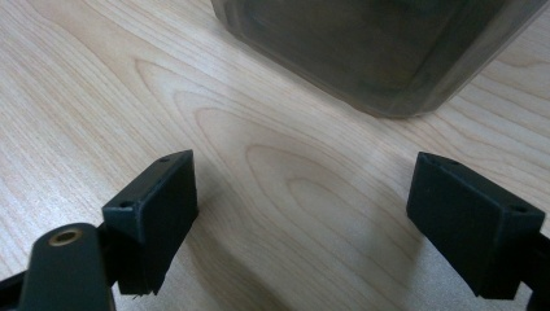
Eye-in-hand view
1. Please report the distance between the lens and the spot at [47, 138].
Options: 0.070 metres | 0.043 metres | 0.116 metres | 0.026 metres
0.116 metres
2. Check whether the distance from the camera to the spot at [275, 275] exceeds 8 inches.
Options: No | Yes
No
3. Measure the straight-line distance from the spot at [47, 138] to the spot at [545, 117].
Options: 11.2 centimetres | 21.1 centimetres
21.1 centimetres
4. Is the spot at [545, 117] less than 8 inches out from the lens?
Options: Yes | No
Yes
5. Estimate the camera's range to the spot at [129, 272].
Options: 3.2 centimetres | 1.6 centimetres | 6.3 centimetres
6.3 centimetres
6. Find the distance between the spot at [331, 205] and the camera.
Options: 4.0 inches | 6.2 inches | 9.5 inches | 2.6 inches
4.0 inches
